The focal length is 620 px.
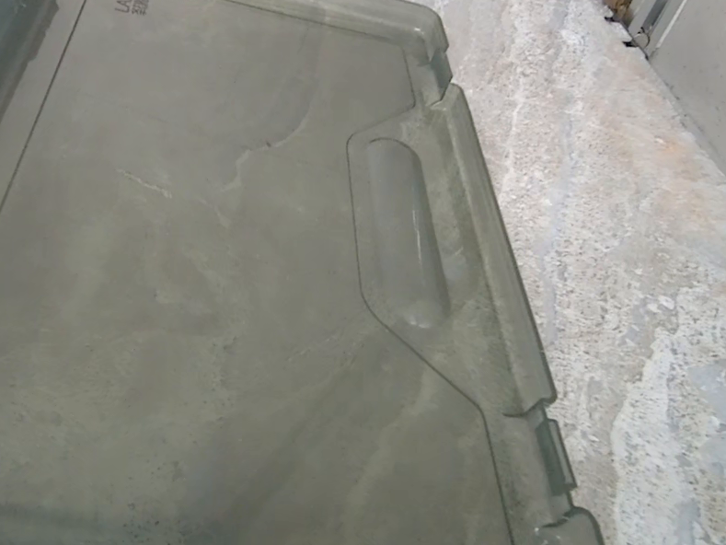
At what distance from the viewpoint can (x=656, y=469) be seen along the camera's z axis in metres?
0.22

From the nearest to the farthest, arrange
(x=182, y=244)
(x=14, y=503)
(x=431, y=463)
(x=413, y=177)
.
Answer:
(x=14, y=503) → (x=431, y=463) → (x=182, y=244) → (x=413, y=177)

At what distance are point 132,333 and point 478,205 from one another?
0.16m

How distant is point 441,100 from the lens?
1.083 feet

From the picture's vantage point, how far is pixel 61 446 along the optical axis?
0.17m

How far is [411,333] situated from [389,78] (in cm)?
15.6

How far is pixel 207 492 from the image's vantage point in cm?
17.6

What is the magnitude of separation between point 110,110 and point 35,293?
3.97 inches

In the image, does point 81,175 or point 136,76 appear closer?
point 81,175

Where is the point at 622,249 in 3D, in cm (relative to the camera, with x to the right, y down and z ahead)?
(11.0, -0.9, 28.9)

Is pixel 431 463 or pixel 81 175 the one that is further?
pixel 81 175

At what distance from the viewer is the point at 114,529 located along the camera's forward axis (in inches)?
6.44

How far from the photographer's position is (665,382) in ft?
0.81

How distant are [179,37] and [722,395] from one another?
0.29m

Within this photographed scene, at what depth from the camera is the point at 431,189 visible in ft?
0.92

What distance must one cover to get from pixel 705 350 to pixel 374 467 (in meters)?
0.15

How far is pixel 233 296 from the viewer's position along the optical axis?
218 millimetres

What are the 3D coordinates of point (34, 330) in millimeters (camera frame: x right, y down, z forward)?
(-108, 18, 191)

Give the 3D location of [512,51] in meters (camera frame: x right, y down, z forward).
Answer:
(0.086, -0.124, 0.383)

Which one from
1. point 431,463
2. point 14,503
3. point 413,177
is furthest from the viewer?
point 413,177

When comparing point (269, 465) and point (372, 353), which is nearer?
point (269, 465)

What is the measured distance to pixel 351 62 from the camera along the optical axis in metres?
0.33

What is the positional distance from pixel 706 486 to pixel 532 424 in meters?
0.06
